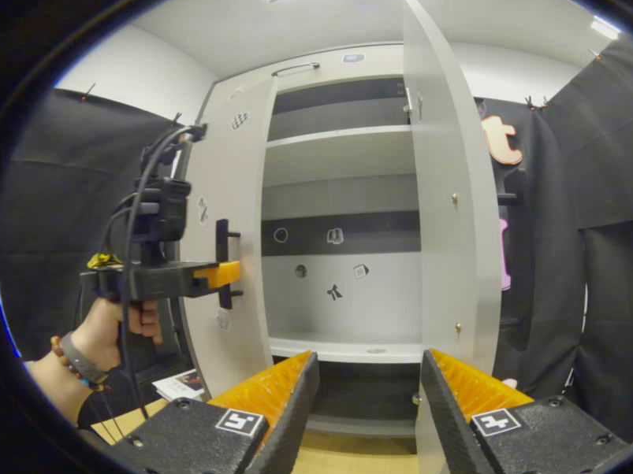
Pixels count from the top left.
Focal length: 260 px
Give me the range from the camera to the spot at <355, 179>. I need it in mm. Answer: around 670 millimetres
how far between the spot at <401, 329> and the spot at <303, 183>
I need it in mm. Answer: around 546 millimetres
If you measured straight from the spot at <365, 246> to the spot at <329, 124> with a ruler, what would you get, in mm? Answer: around 388 millimetres
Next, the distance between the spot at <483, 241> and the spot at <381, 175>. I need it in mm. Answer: around 571 millimetres
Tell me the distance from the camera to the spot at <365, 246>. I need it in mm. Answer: around 657 millimetres
